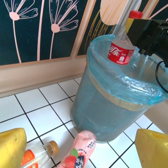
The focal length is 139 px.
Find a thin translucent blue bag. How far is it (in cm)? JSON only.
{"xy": [135, 84], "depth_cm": 29.4}
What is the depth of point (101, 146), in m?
0.48
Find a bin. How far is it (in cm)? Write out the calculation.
Location: (107, 112)
Edges: (87, 49), (138, 118)
Span in pixels = sqrt((138 - 87)**2 + (118 - 49)**2) = 86 px
Actual span ~ 24.0 cm
Depth = focal length * actual span / span in pixels = 139 * 24.0 / 86 = 38.8 cm
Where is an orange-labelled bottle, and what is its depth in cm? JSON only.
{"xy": [39, 157], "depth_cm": 34.7}
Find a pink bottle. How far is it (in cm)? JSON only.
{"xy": [77, 155], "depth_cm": 36.8}
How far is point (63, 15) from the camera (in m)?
0.49
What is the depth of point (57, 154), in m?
0.42
